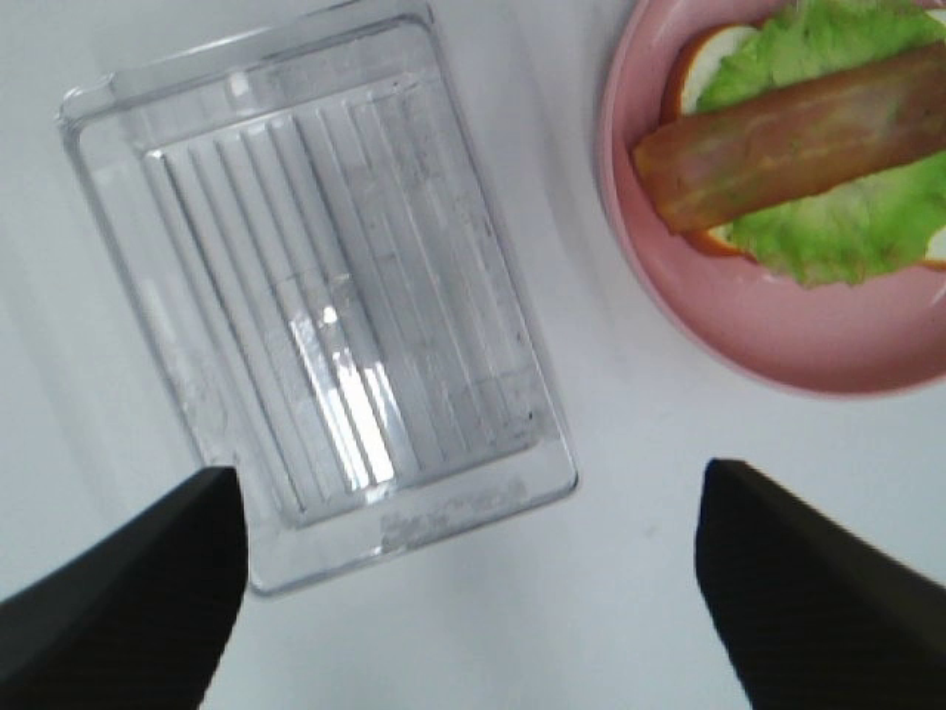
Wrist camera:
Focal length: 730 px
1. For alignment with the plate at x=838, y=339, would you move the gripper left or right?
right
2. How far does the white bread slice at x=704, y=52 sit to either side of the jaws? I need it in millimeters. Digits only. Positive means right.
96
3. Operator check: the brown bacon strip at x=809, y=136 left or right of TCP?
right
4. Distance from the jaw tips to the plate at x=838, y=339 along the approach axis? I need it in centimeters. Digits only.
19.5
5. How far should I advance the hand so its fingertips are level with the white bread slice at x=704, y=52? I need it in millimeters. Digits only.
209
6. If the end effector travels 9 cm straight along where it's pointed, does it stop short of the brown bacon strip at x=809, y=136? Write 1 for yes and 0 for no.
1
